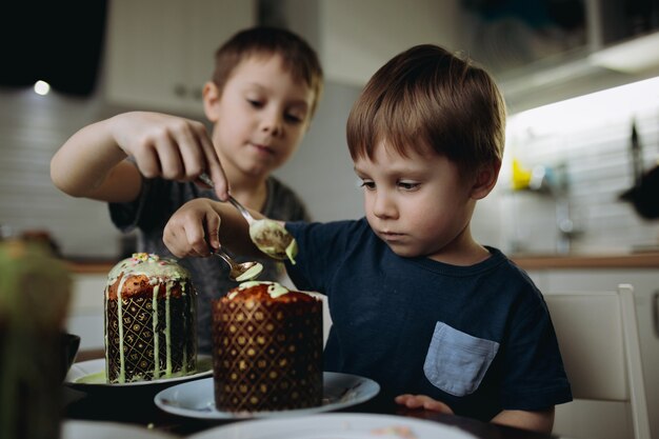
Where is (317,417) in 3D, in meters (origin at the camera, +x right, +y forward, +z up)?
(-0.01, 0.44, -0.15)

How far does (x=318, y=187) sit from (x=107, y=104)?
3.74ft

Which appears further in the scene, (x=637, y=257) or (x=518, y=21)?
(x=518, y=21)

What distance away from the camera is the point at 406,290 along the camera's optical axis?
2.90 ft

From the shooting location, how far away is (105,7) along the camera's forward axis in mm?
2656

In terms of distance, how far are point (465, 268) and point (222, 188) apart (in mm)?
393

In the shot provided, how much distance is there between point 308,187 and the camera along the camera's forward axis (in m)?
3.21

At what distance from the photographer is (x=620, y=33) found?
248 cm

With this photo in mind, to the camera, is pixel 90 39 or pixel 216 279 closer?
pixel 216 279

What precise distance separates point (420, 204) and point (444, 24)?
9.32ft

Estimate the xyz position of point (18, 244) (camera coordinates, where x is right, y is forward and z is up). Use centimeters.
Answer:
(-17, 32, -1)

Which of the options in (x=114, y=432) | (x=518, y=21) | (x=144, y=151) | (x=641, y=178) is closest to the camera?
(x=114, y=432)

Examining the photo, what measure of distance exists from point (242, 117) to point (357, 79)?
180 cm

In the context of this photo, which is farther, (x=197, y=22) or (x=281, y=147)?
(x=197, y=22)

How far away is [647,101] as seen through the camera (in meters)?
2.74

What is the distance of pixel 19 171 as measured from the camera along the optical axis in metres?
2.97

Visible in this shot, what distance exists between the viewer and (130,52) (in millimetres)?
2887

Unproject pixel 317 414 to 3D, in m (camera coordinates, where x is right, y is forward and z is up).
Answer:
(-0.01, 0.47, -0.16)

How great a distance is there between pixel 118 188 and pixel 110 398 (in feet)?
1.79

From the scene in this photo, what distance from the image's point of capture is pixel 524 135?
3.32 meters

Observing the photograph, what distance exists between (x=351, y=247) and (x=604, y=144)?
240 cm

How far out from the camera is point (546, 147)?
320 cm

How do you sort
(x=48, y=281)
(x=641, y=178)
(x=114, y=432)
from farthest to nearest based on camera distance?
(x=641, y=178)
(x=114, y=432)
(x=48, y=281)
